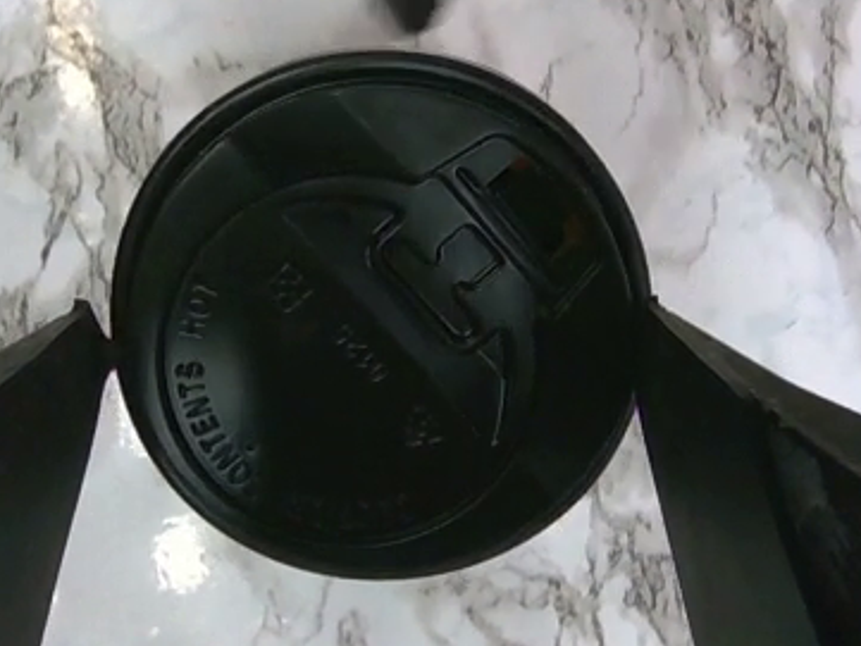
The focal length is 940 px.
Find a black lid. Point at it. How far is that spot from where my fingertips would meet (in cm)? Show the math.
Where the fingertips would meet: pixel (364, 336), depth ≈ 14.9 cm
Black lid: pixel (382, 284), depth ≈ 14.5 cm
Ahead = object depth - fingertip depth = 14.5 - 14.9 = -0.4 cm
Right of the fingertips ≈ 0.3 cm
Down from the fingertips ≈ -0.8 cm
Distance = sqrt(ahead^2 + right^2 + down^2) = sqrt((-0.4)^2 + 0.3^2 + (-0.8)^2) = 0.9 cm
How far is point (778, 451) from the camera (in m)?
0.093
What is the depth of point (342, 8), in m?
0.262
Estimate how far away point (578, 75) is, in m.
0.266
